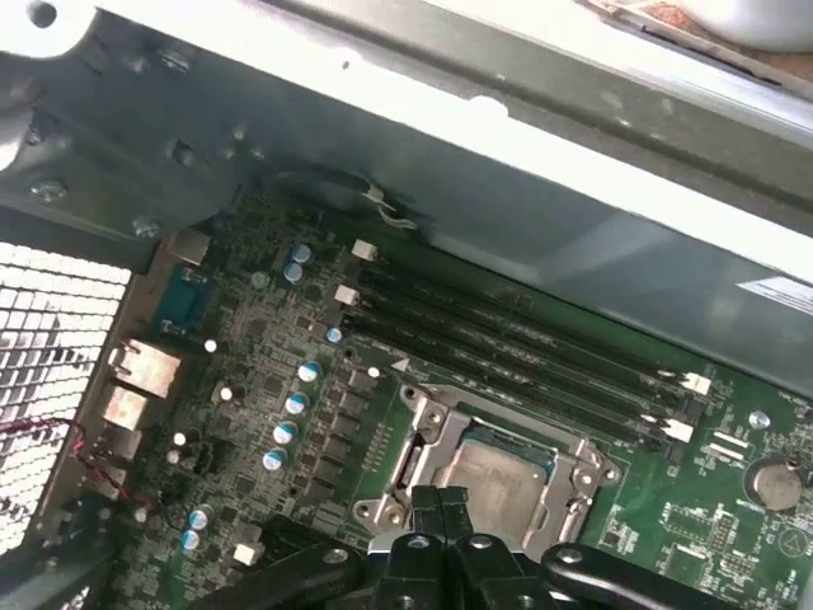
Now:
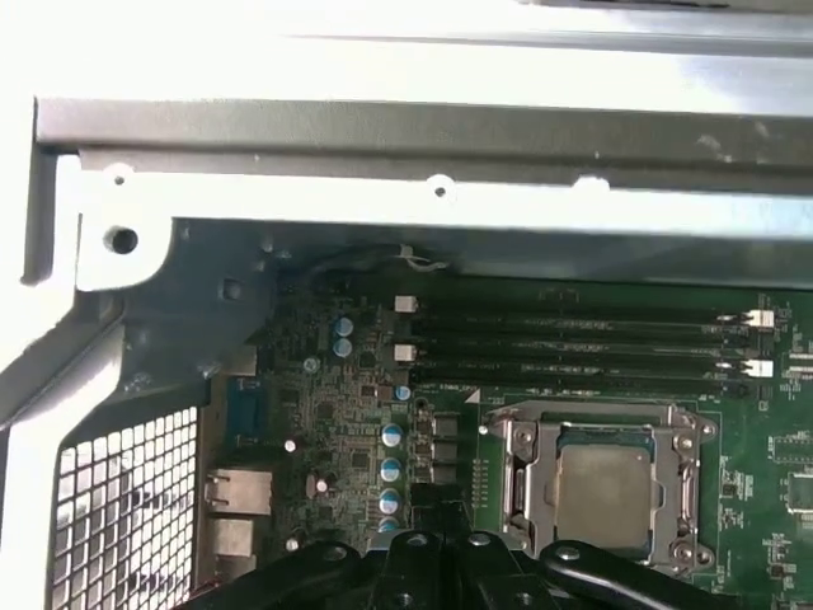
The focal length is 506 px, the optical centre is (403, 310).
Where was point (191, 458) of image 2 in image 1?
[108, 316]
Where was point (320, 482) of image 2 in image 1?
[225, 389]
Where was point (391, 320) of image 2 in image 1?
[346, 262]
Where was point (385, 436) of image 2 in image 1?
[302, 369]
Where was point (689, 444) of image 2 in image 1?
[587, 480]
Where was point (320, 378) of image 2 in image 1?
[264, 295]
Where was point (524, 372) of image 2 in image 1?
[456, 358]
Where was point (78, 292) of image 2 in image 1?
out of view
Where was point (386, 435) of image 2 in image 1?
[304, 369]
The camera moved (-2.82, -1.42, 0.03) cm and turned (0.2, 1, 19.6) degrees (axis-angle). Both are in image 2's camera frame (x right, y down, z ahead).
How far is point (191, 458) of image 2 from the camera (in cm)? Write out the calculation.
Match in image 1: (108, 316)
Lens distortion: small
With the camera's turn undone = (108, 316) rotated by (-0.2, -1, -19.6) degrees = (116, 419)
Shift in x = 116 - 191 = -75 px
Pixels from centre = 116 - 403 = -287 px
Depth = (focal length * move right - pixels from centre * move ahead) / shift = (506 * (-2.82) - (-287) * 0.03) / (-75) = (-1426.92 - (-8.61)) / (-75) = -1418.31 / (-75) = 18.9 cm
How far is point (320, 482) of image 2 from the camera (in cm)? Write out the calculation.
Match in image 1: (225, 389)
Lens distortion: small
With the camera's turn undone = (225, 389) rotated by (-0.2, -1, -19.6) degrees = (253, 448)
Shift in x = 253 - 320 = -67 px
Pixels from centre = 253 - 403 = -150 px
Depth = (focal length * move right - pixels from centre * move ahead) / shift = (506 * (-2.82) - (-150) * 0.03) / (-67) = (-1426.92 - (-4.5)) / (-67) = -1422.42 / (-67) = 21.2 cm
